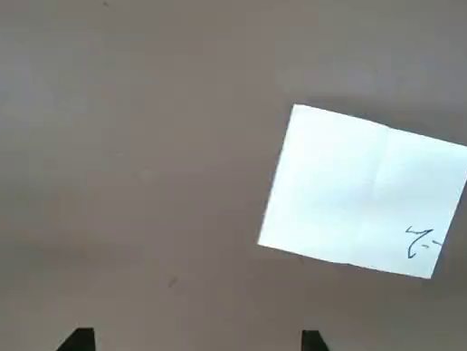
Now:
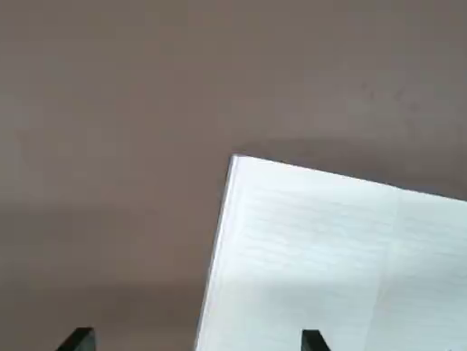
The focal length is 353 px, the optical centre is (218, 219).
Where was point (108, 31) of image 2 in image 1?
[227, 32]
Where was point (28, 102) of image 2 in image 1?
[180, 73]
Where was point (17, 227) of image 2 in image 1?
[170, 144]
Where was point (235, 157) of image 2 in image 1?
[295, 105]
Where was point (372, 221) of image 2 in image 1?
[370, 147]
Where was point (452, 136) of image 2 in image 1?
[420, 98]
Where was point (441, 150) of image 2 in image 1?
[413, 106]
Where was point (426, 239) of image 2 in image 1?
[401, 159]
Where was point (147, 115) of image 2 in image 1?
[246, 82]
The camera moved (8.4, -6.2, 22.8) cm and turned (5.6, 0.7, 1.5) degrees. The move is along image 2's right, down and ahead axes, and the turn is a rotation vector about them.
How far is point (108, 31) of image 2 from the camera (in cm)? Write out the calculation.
Same point in image 1: (227, 32)
Lens distortion: small
With the camera's turn undone = (227, 32) rotated by (-5.6, -0.7, -1.5) degrees = (218, 74)
Parallax in x = 218 - 108 = 110 px
Pixels from centre = 218 - 218 = 0 px
Depth = (focal length * move right - pixels from centre * move ahead) / parallax = (353 * 8.4 - 0 * 22.8) / 110 = (2965.2 - 0) / 110 = 2965.2 / 110 = 27.0 cm
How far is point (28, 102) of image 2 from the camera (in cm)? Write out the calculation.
Same point in image 1: (180, 73)
Lens distortion: small
With the camera's turn undone = (180, 73) rotated by (-5.6, -0.7, -1.5) degrees = (174, 113)
Parallax in x = 174 - 28 = 146 px
Pixels from centre = 174 - 218 = -44 px
Depth = (focal length * move right - pixels from centre * move ahead) / parallax = (353 * 8.4 - (-44) * 22.8) / 146 = (2965.2 - (-1003.2)) / 146 = 3968.4 / 146 = 27.2 cm
